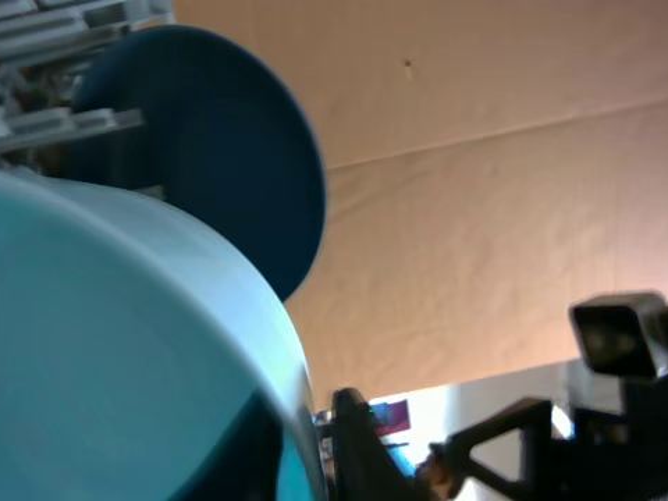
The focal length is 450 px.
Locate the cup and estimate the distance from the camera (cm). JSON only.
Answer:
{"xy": [42, 334], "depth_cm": 11.8}

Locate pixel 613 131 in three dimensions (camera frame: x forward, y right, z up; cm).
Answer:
(66.1, 39.5, 16.9)

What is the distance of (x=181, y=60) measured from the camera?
0.919 feet

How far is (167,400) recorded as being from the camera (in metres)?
0.121

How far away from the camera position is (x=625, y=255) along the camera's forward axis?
731 millimetres

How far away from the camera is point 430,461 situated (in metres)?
0.257

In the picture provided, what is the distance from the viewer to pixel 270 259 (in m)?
0.319

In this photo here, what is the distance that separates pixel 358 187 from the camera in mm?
666

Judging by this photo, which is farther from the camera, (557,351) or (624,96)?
(557,351)

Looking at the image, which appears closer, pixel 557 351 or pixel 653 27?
pixel 653 27

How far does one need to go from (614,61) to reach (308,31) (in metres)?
0.413

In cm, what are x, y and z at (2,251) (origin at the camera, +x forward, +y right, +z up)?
(10.7, -8.3, 0.0)

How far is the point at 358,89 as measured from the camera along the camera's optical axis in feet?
2.031

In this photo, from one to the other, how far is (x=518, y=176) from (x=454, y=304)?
8.59 inches

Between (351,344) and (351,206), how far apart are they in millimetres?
230

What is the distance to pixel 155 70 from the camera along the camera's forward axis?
28.6 cm

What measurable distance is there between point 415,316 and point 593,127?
1.234 ft

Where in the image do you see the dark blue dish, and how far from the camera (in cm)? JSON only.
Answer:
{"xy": [224, 153], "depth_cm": 31.1}

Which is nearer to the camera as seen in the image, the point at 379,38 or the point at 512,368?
the point at 379,38
